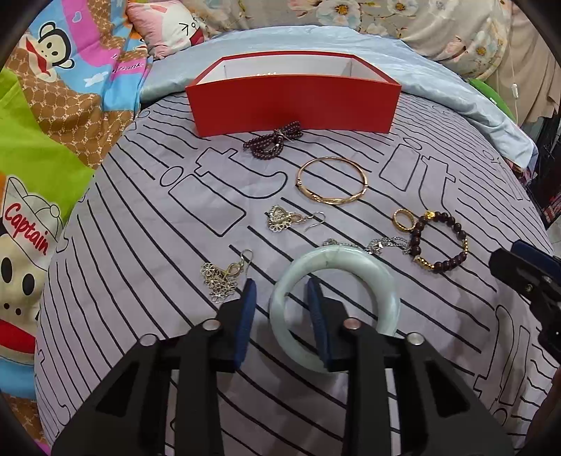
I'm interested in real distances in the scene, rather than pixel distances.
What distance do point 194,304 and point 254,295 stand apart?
4.3 centimetres

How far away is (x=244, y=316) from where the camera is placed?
0.086 meters

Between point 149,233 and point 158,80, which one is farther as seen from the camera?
point 158,80

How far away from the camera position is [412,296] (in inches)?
4.62

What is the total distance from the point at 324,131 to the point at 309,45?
48.7cm

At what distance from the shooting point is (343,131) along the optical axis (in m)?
0.217

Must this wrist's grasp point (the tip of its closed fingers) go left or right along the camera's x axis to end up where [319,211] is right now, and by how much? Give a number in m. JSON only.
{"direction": "right", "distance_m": 0.029}

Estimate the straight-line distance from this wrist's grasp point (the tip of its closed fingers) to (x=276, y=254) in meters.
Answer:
0.019

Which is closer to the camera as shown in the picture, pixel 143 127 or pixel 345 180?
pixel 345 180

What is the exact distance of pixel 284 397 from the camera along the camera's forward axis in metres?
0.089

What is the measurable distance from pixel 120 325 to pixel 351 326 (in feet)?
0.481

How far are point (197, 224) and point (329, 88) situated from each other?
0.578 feet

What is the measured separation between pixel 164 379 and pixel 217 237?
0.336ft

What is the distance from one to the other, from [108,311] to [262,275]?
0.123 meters

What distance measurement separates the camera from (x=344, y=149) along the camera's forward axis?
19.7 centimetres

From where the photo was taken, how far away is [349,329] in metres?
0.072

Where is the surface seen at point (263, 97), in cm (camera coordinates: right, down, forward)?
(-1.7, -13.0, 18.7)

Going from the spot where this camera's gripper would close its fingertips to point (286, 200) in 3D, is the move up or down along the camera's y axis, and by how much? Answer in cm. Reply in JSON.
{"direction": "up", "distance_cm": 5.6}

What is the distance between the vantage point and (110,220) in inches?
6.17

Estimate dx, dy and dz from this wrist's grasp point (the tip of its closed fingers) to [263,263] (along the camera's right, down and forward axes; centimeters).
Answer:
(-1.1, -1.2, 0.5)

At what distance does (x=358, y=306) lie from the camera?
11.8 cm

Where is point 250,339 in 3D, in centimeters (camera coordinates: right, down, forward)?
(-1.7, 6.3, 11.0)

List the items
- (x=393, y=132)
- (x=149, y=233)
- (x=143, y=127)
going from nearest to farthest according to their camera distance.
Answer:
(x=149, y=233) → (x=393, y=132) → (x=143, y=127)

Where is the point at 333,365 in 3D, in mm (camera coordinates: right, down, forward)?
(19, 49, 63)

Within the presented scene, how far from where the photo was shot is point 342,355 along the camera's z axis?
6.4cm

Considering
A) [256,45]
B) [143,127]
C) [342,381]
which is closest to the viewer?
[342,381]

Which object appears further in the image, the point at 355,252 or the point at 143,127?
the point at 143,127
